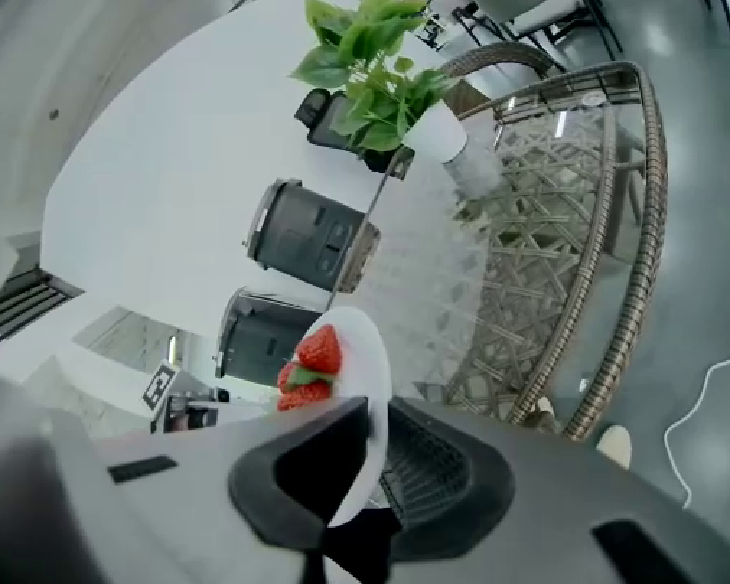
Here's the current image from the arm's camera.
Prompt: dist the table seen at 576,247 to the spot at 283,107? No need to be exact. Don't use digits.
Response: eighty inches

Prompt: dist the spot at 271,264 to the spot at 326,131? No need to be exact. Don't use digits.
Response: forty-one inches

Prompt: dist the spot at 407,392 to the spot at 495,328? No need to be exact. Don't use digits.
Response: six inches

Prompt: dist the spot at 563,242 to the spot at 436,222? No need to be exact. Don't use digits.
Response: nine inches

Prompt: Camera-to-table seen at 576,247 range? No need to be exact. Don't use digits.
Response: six inches

